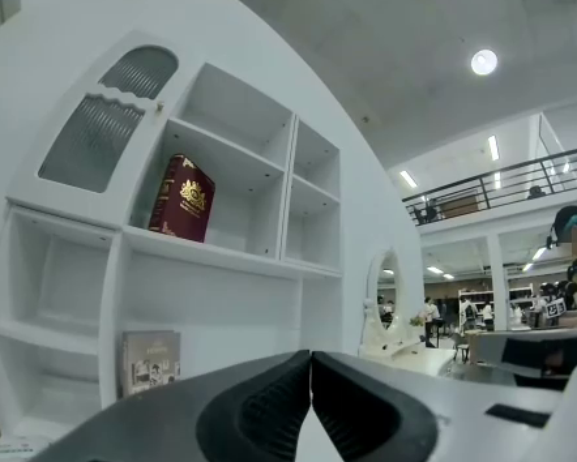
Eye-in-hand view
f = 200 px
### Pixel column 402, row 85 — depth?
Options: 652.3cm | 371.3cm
371.3cm

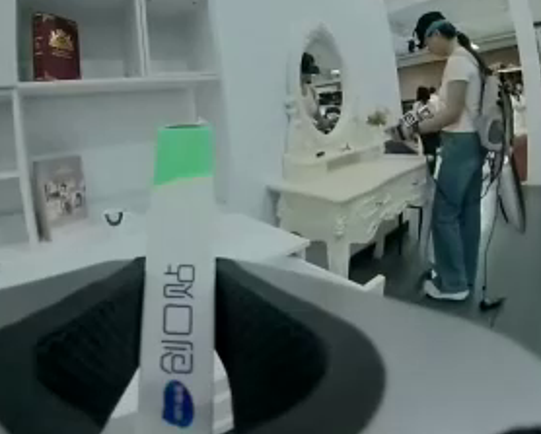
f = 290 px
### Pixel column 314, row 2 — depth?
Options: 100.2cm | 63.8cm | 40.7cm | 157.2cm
157.2cm

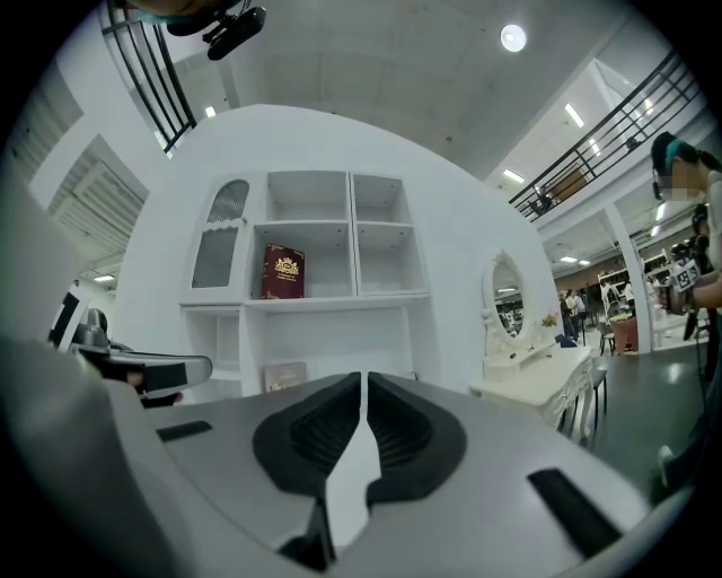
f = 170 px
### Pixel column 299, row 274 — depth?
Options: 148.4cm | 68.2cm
68.2cm

